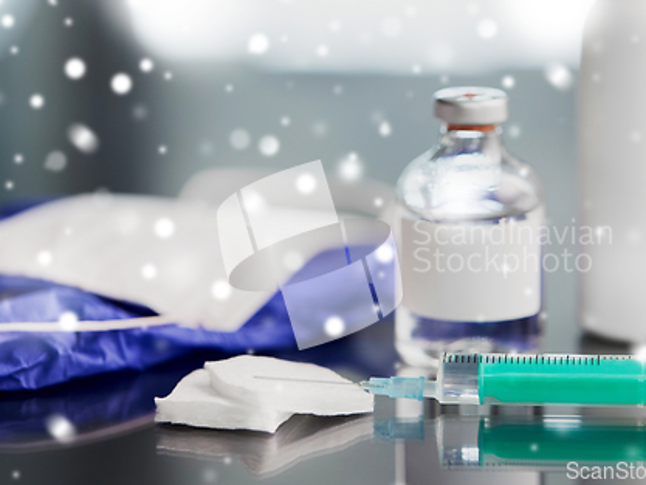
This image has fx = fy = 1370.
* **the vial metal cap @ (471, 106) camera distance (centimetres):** 37.4
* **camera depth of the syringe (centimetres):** 35.9
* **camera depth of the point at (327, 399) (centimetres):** 36.5
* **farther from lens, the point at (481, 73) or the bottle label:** point at (481, 73)
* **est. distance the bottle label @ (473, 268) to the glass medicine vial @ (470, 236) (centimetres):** 0.9
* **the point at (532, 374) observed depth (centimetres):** 36.0
